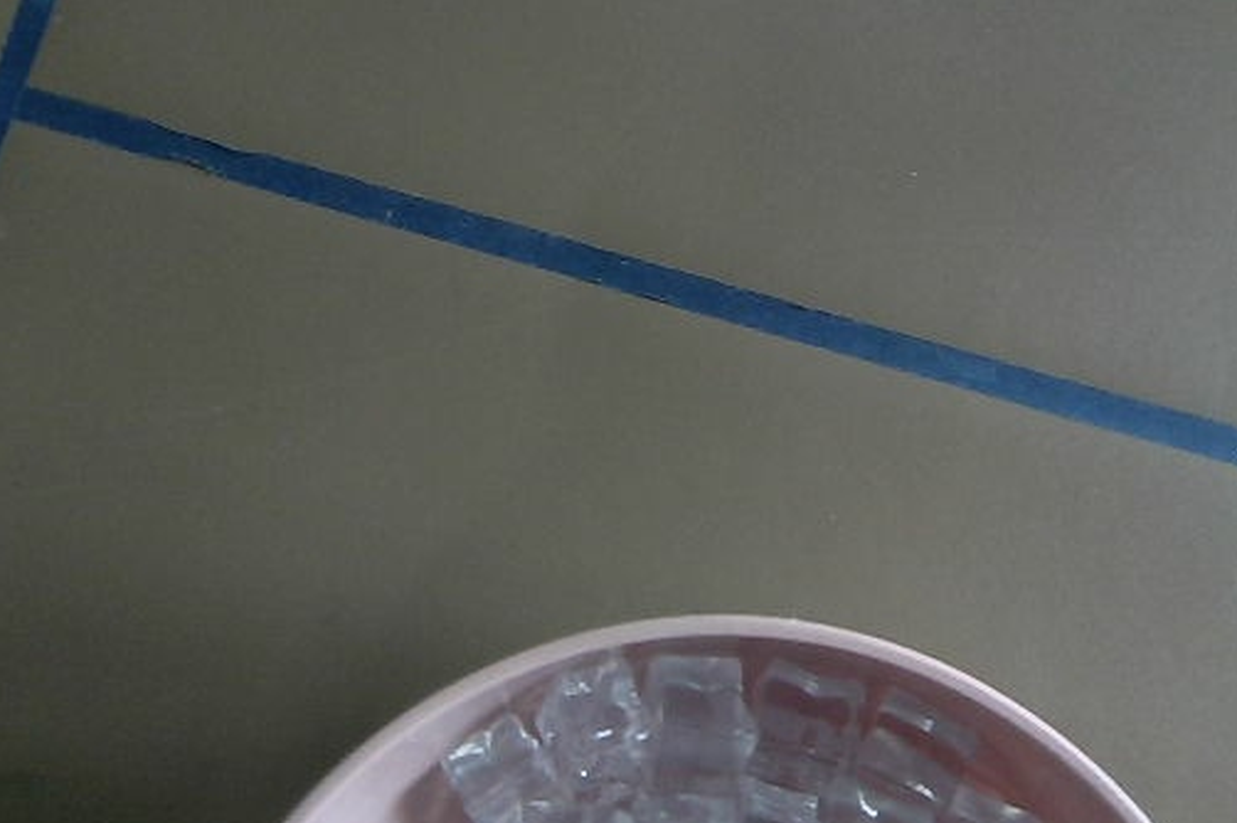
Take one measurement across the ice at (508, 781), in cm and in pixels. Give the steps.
True size ≈ 2.0 cm
Opposite edges: (464, 807), (547, 759)
Size in the image = √((547 - 464)² + (807 - 759)²) = 96 px
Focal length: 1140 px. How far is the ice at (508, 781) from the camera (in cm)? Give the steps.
Depth = focal length × true size / size in the image = 1140 × 2.0 / 96 = 23.8 cm
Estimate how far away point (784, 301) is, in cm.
31.3
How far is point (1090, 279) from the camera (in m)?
0.315
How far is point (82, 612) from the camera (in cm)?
30.3
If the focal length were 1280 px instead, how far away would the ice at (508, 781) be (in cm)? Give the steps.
Depth = focal length × true size / size in the image = 1280 × 2.0 / 96 = 26.7 cm
